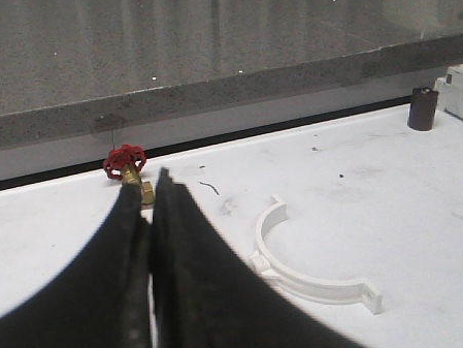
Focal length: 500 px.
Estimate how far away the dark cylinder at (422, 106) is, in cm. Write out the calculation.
True size ≈ 5.8 cm
Opposite edges: (419, 130), (426, 86)
Size in the image = √((426 − 419)² + (130 − 86)²) = 45 px
Distance from the camera = focal length × true size / size in the image = 500 × 5.8 / 45 = 64.4 cm
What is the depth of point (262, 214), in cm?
50.3
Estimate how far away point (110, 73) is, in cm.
67.0
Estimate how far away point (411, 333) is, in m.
0.388
